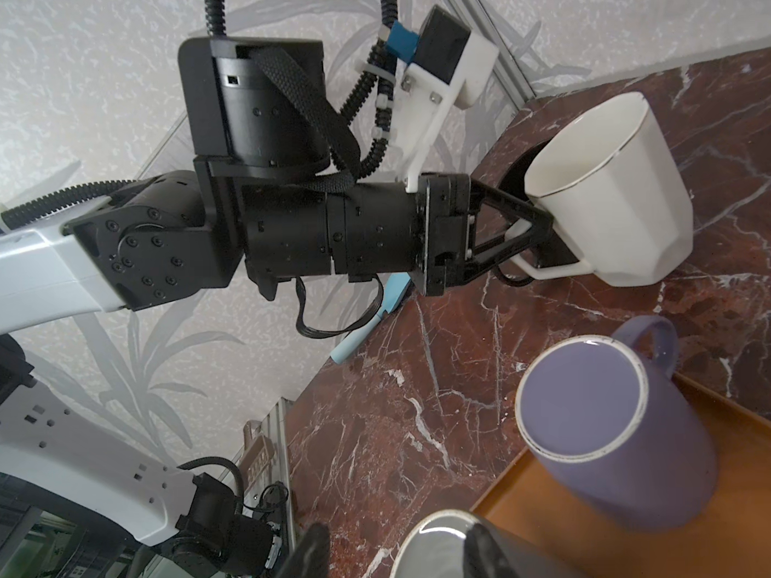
Prompt: Give the depth of the upside-down purple mug at pixel [613, 428] relative to the camera.
Response: 7.2 inches

Prompt: the upside-down purple mug at pixel [613, 428], width
Response: 3.3 inches

